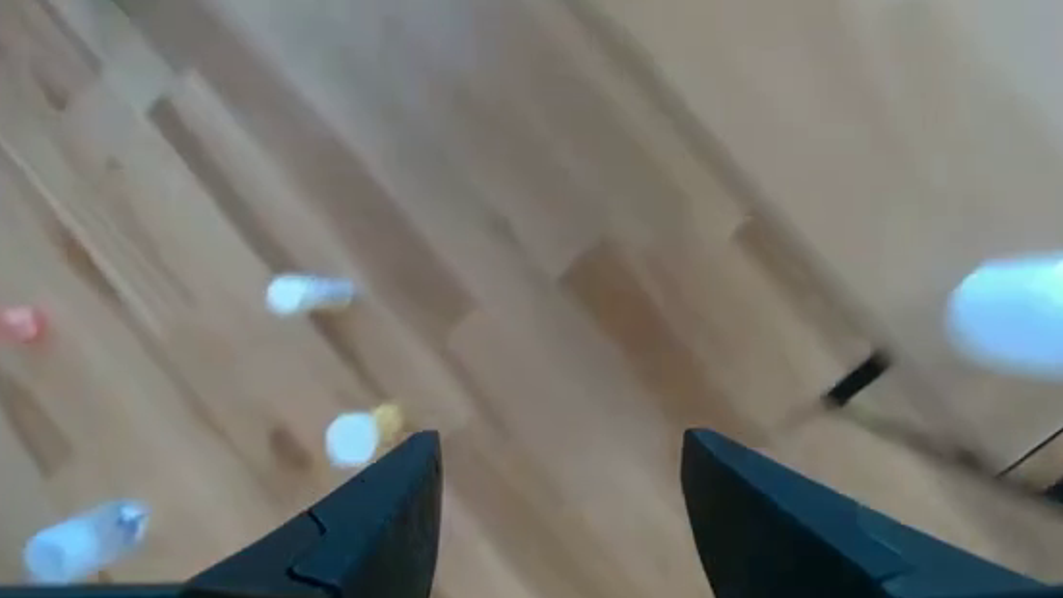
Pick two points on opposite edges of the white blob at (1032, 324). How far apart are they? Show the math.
Real span ≈ 3.4 cm
Opposite edges: (1032, 255), (1032, 373)
Span in pixels = 373 - 255 = 118 px
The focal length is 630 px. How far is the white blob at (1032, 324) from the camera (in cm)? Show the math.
Distance = focal length × real span / span in pixels = 630 × 3.4 / 118 = 18.2 cm
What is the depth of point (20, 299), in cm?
40.5
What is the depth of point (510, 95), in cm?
36.5
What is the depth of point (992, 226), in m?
0.20
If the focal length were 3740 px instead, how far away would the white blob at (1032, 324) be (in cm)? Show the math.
Distance = focal length × real span / span in pixels = 3740 × 3.4 / 118 = 107.8 cm
